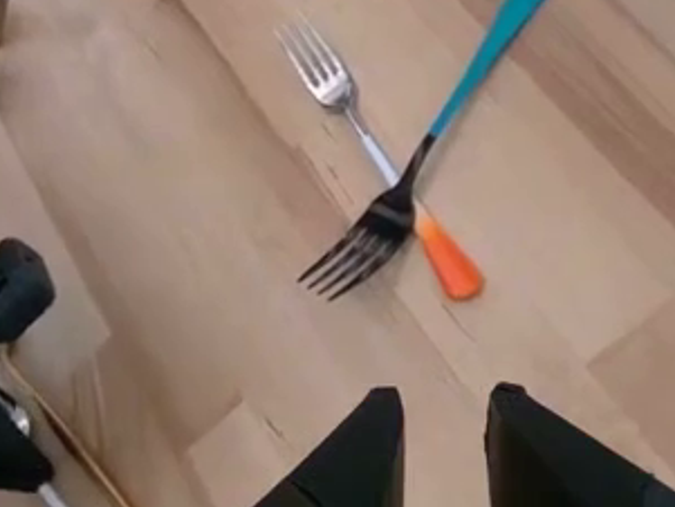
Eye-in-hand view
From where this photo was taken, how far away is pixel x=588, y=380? 29.4 centimeters.
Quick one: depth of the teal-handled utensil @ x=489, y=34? 35.0 centimeters.
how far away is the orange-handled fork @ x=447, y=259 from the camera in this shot 33.0 centimeters.
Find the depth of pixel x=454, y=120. 34.9 centimeters.
